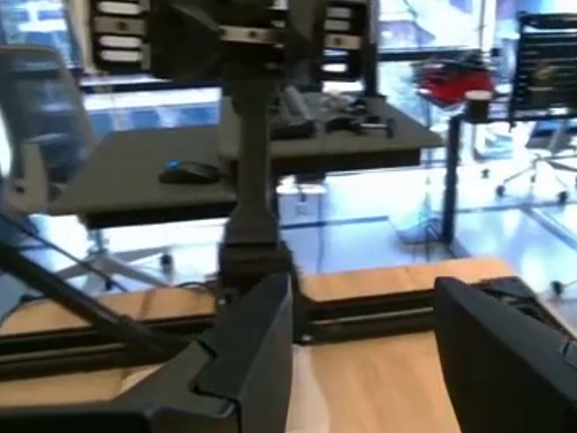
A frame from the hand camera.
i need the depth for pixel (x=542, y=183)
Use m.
3.481 meters
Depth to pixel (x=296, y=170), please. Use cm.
102.6 centimeters
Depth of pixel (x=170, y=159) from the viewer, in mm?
1261 millimeters
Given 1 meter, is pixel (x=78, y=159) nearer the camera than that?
no
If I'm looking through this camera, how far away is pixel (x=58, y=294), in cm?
61.8 centimeters
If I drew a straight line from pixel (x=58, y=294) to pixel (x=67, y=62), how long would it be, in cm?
156.5 centimeters
